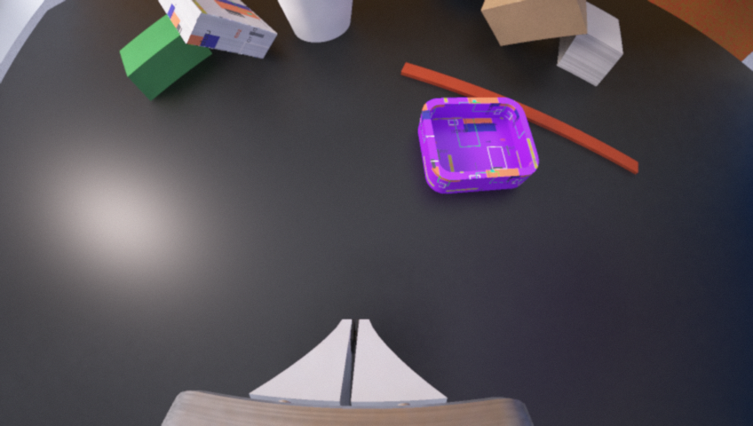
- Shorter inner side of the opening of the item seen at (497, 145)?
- 2.0 inches
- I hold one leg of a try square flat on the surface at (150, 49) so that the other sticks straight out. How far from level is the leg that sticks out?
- 90 degrees
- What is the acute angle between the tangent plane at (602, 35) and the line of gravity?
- 90 degrees
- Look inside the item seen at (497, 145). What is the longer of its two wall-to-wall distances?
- 2.6 inches
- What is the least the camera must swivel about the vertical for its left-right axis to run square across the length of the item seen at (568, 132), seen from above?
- 67 degrees
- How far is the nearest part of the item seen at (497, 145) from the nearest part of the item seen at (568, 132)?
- 0.3 inches
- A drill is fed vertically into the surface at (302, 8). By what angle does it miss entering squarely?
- 82 degrees
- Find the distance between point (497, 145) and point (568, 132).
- 2.8 inches
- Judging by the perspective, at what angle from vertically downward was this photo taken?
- 16 degrees
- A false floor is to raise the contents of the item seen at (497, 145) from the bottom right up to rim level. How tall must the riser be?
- 0.8 inches
